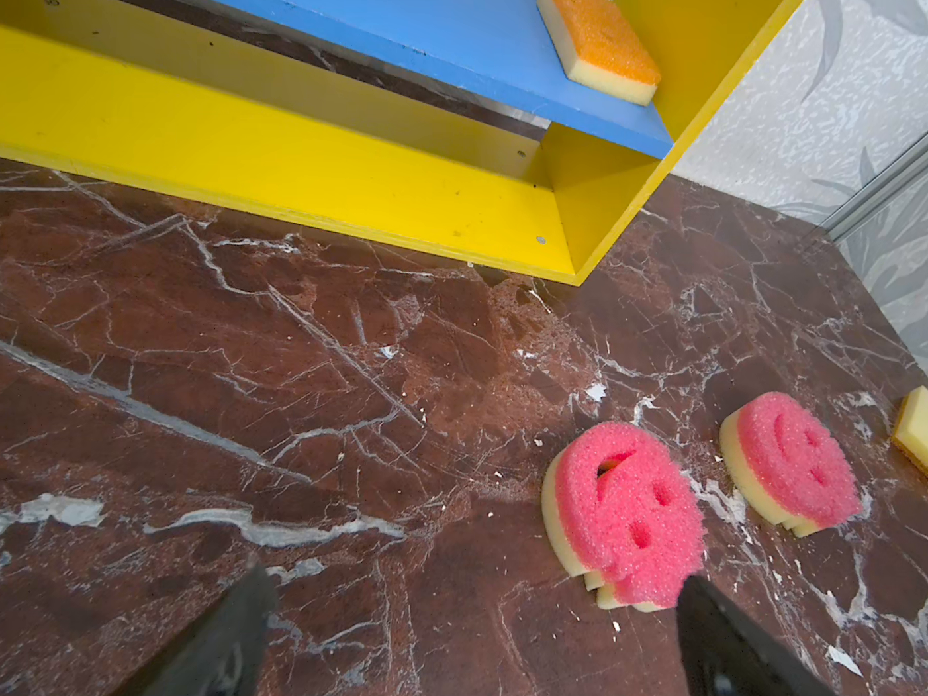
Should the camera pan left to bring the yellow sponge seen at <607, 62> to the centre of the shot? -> No
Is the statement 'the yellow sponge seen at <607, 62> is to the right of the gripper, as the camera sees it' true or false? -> True
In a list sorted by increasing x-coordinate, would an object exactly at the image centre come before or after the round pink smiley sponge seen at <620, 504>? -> Before
